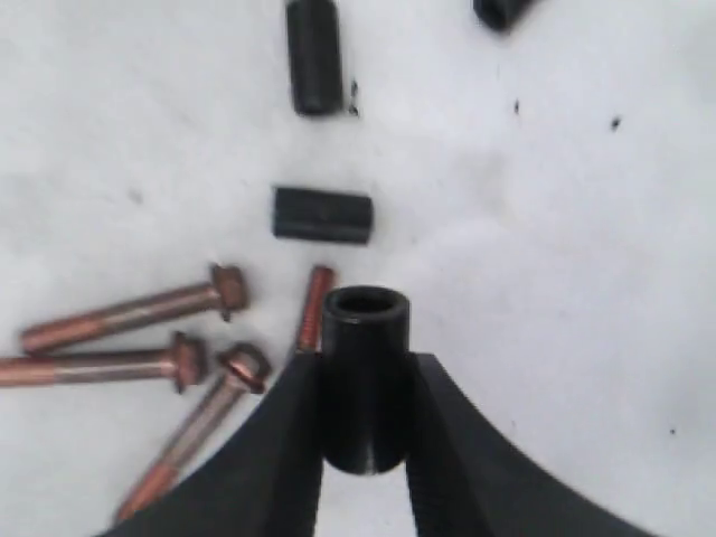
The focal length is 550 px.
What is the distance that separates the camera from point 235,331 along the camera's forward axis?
20.3 cm

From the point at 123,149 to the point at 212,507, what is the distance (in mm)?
158

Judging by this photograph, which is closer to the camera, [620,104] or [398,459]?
[398,459]

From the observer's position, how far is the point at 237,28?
198 mm

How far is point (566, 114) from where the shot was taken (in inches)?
8.70

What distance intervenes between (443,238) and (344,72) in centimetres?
7.3

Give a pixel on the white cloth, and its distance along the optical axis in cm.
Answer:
(582,291), 22.5 cm

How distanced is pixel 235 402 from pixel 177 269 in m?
0.053

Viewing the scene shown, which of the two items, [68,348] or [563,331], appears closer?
[68,348]

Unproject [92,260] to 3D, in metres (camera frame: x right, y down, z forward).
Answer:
(-0.093, 0.005, 0.195)

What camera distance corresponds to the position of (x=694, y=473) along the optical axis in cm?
23.5

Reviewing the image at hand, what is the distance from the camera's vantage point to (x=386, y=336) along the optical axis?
0.104 m

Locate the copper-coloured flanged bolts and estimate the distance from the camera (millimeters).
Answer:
[135,317], 193 millimeters

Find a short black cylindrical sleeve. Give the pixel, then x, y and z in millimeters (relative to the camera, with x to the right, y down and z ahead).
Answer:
(366,329), at (1, 16, 103)

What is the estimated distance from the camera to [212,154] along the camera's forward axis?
19.9 centimetres

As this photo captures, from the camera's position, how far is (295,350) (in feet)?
0.678

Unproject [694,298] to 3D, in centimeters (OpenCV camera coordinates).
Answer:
(14.1, 2.2, 23.4)

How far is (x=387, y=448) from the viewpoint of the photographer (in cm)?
10.8

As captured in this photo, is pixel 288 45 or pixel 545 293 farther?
pixel 545 293

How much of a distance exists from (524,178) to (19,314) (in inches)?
7.51
